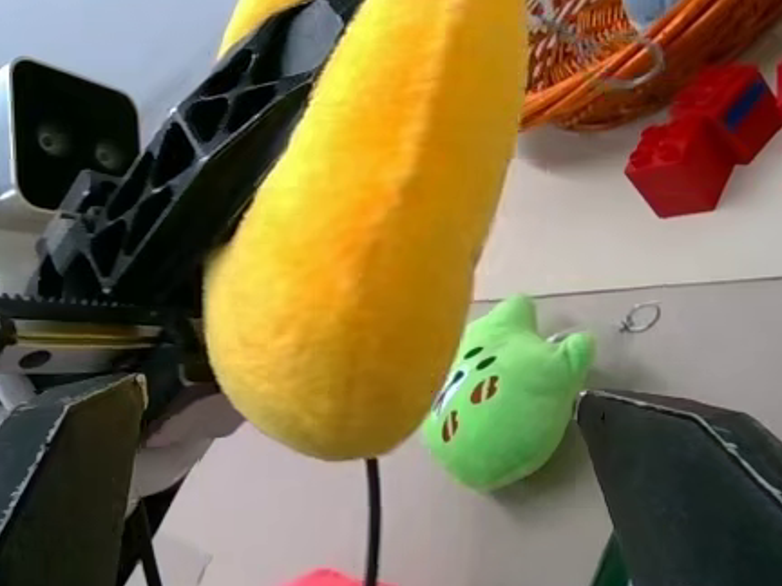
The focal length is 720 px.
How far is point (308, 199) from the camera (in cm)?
9.6
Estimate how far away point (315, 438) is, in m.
0.104
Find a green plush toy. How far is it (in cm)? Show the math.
Location: (502, 411)
Edges: (467, 486), (537, 333)
Size in pixels = √((537 - 467)² + (486 - 333)²) = 168 px
Real size ≈ 7.9 cm
Depth = focal length × real size / size in pixels = 720 × 7.9 / 168 = 33.9 cm
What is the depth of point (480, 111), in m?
0.096
